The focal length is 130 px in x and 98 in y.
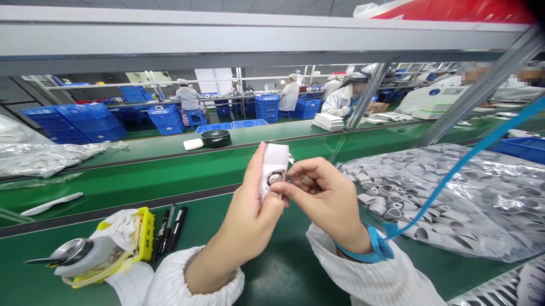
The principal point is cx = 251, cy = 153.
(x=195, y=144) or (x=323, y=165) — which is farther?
(x=195, y=144)

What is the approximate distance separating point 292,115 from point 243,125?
8.440 feet

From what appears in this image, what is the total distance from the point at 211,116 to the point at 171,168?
5.325 metres

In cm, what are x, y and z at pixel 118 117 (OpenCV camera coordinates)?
(-363.2, -131.6, 363.9)

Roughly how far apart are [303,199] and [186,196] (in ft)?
1.279

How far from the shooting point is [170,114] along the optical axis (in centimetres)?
279.8

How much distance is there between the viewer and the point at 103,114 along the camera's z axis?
259.9 cm

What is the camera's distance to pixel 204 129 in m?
1.710

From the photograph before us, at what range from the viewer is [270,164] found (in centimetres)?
15.1

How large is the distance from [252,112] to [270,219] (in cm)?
417.8

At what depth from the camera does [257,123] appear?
1.838m

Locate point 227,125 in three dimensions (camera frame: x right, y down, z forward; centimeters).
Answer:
(-31.6, -49.2, 178.3)

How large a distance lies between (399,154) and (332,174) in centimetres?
63.5

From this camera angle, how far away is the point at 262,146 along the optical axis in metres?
0.154

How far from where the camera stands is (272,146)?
153 mm

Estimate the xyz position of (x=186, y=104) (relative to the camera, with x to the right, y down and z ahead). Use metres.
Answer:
(-1.500, -1.485, 3.074)

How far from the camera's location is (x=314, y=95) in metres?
5.284

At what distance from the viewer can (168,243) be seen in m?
0.305

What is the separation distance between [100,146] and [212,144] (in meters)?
0.701
